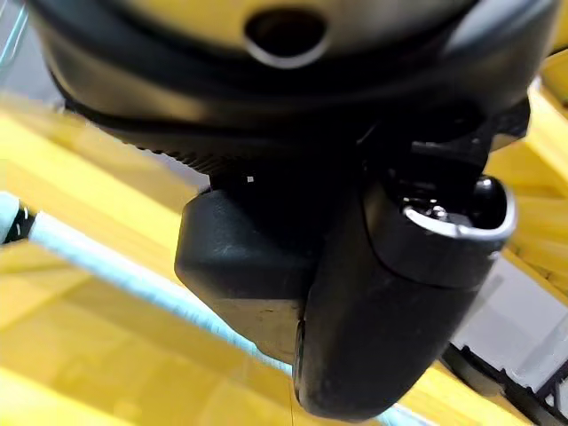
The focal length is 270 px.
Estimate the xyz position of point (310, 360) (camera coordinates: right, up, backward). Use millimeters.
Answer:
(6, -42, -87)

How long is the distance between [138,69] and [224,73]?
0.63 inches

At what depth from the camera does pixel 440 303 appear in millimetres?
62

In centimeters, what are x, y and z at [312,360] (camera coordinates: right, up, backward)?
(0.6, -4.2, -8.6)

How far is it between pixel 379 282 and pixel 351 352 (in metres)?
0.03

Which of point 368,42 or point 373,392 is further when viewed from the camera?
point 373,392

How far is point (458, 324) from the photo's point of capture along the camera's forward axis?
0.07 meters

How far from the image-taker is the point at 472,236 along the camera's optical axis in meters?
0.05

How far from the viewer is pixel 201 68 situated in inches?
1.96

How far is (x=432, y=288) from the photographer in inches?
2.37

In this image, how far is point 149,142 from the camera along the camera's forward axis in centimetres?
6.2

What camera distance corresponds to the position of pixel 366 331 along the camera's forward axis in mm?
71

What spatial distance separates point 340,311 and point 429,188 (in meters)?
0.04

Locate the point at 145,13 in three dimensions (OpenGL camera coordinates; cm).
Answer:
(-2.4, 3.6, -4.3)

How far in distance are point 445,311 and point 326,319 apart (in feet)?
0.10

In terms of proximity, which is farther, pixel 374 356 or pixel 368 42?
pixel 374 356

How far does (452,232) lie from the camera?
0.05 m

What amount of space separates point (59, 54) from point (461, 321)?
10.3cm

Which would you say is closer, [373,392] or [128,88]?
[128,88]

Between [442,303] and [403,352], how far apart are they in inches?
0.76

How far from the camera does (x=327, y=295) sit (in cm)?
7.6
